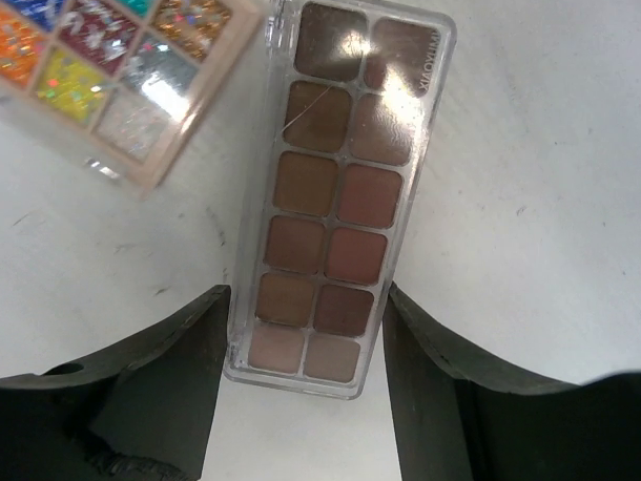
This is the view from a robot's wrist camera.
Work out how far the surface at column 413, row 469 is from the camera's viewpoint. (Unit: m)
From the viewpoint of this photo, the surface at column 413, row 469 is 0.094 m away.
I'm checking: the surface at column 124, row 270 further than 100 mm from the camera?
Yes
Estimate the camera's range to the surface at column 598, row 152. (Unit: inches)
The depth of the surface at column 598, row 152 is 5.8 in.
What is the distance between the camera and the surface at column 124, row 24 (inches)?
The range from the camera to the surface at column 124, row 24 is 4.8 in.
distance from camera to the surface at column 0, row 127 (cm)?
From the viewpoint of this photo, the surface at column 0, row 127 is 13.3 cm away.
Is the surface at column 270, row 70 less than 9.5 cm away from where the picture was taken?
No
